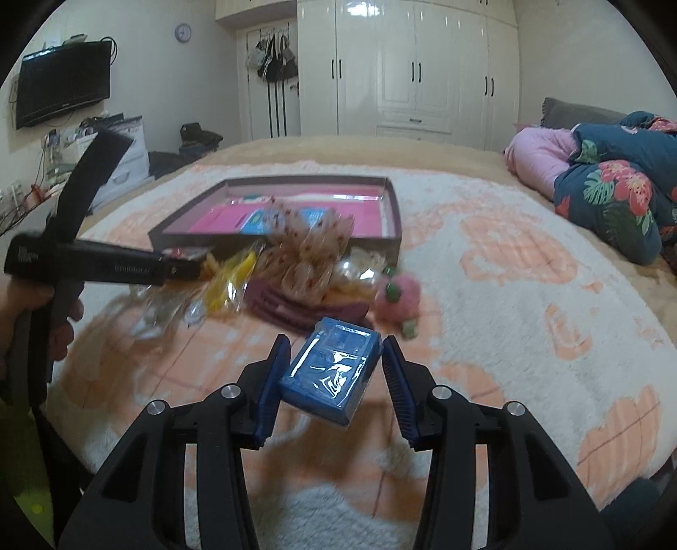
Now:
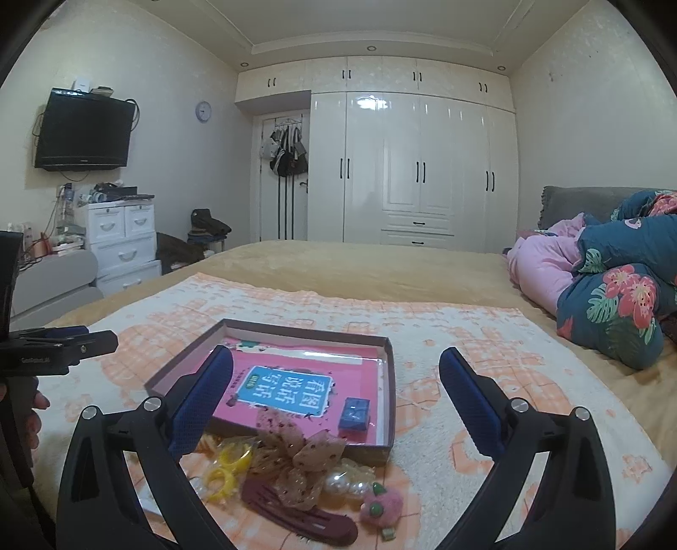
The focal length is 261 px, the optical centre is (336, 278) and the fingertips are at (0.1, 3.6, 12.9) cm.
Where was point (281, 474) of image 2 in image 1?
[287, 272]
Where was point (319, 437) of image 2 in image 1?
[326, 218]
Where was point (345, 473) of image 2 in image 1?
[354, 257]
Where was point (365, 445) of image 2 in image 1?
[372, 238]
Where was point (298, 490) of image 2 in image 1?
[306, 279]
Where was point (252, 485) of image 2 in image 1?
[256, 287]
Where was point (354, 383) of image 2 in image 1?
[357, 213]
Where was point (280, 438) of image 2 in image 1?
[285, 229]
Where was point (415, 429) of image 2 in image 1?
[422, 245]
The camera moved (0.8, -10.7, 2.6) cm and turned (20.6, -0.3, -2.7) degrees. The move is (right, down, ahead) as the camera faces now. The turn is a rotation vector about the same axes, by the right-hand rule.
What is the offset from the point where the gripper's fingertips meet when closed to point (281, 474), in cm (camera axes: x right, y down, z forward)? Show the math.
Same point in image 1: (287, 272)
Lens distortion: too large to triangulate
Estimated depth ≈ 18.3 cm
Right of the camera ≈ -5.0 cm
Down from the camera ≈ 17.8 cm
Offset = (right, down, depth) − fingertips = (-5.0, 17.8, 18.3) − (0.1, 3.6, 12.9) = (-5.1, 14.2, 5.4) cm
Between the fingers? no
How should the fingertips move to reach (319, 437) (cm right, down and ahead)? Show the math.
Same point in image 1: (326, 218)
Lens distortion: too large to triangulate
Estimated depth ≈ 18.9 cm
Right of the camera ≈ -1.4 cm
Down from the camera ≈ 13.4 cm
Offset = (right, down, depth) − fingertips = (-1.4, 13.4, 18.9) − (0.1, 3.6, 12.9) = (-1.5, 9.8, 6.0) cm
Between the fingers? no
